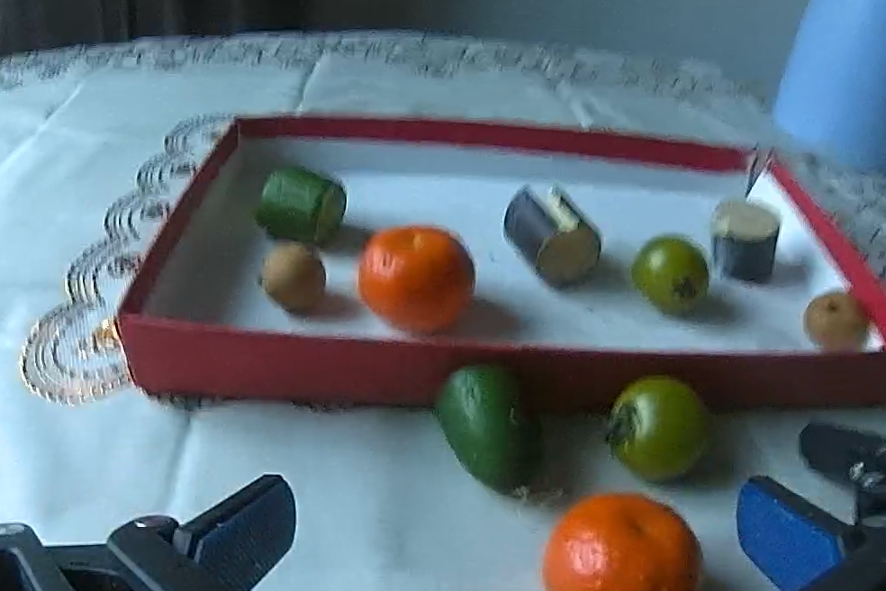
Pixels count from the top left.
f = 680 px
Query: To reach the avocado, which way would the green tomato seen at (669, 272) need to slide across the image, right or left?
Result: left
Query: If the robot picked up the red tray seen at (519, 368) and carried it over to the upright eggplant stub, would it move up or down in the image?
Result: up
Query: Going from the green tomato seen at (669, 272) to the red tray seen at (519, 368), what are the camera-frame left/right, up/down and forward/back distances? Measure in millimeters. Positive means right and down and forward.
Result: [-63, 35, -61]
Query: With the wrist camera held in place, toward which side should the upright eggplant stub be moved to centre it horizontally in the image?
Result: left
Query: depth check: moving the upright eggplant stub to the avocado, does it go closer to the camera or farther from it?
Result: closer
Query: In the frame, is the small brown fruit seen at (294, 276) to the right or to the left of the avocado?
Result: left
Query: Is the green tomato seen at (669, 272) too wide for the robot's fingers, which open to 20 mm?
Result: yes
